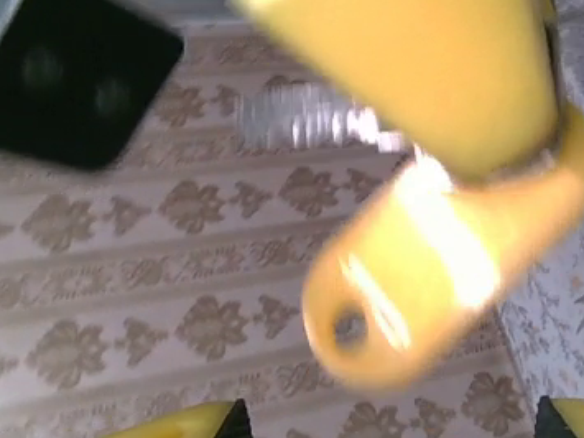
**point column 55, row 254 vs point column 139, row 35, which is further away**
point column 55, row 254

**What's the depth to point column 64, row 195?**
72.9 cm

**how far away is point column 423, row 78 from the camera in this shot**
7.5 cm

**Find out if point column 219, row 60 is farther than 200 cm from the camera**
nope

**is the camera less than 4 cm away from point column 413, row 79**
nope

**What distance is point column 433, row 119 from the camera at?**
7.8 cm

